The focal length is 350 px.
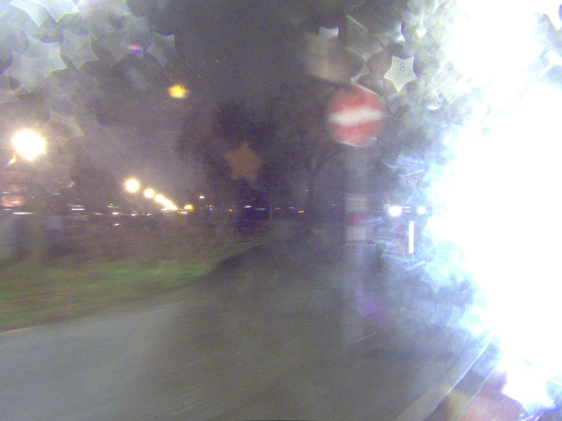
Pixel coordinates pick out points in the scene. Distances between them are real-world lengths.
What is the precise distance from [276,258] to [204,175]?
2029cm

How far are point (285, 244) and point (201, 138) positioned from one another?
15.2 meters

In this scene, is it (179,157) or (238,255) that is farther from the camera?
(179,157)

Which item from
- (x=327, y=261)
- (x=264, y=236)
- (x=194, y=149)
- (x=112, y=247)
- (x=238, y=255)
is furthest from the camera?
(x=194, y=149)

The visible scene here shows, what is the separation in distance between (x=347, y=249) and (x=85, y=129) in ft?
31.0

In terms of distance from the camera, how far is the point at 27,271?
22.6ft

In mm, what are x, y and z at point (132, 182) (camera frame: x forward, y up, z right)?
(39875, 3025, -17052)

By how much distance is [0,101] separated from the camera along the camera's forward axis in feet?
24.7

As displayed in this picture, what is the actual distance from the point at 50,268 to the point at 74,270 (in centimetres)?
66

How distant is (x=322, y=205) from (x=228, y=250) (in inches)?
2693

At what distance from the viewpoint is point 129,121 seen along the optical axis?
7.80 meters

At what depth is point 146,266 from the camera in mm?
8452

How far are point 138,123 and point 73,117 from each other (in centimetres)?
180

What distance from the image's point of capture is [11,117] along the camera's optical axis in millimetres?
8063

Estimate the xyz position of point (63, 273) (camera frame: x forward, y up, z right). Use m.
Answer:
(7.10, -1.23, -4.44)

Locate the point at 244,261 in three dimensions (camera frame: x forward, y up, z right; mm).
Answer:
(9678, -1365, -1002)

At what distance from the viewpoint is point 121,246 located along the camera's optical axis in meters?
12.2

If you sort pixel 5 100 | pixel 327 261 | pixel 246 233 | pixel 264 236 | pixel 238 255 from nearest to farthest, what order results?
1. pixel 5 100
2. pixel 327 261
3. pixel 238 255
4. pixel 264 236
5. pixel 246 233

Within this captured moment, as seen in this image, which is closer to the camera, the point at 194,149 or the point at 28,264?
the point at 28,264

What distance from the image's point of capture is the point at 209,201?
33.3 m

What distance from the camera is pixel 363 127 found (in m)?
3.70

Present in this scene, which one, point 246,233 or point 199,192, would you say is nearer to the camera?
point 246,233

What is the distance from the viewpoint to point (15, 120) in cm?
797
